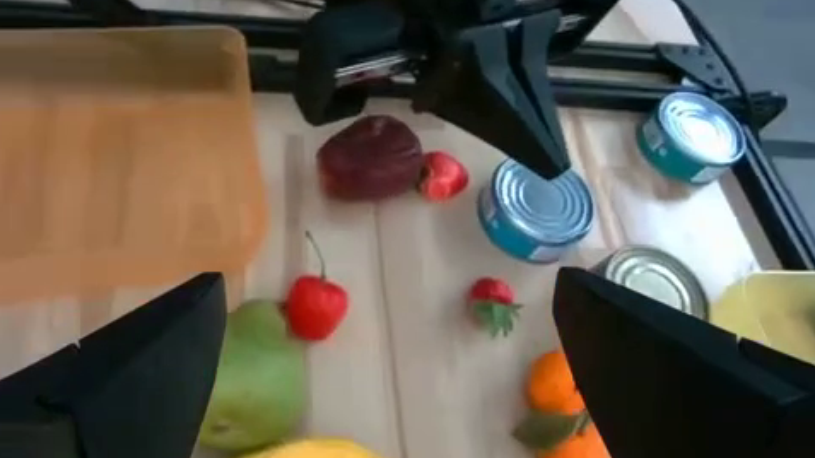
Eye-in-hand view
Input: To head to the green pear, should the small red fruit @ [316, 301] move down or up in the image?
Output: down
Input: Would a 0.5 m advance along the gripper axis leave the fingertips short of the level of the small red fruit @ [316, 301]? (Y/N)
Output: N
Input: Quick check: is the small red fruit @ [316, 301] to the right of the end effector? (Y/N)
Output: N
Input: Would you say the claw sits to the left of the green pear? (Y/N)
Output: N
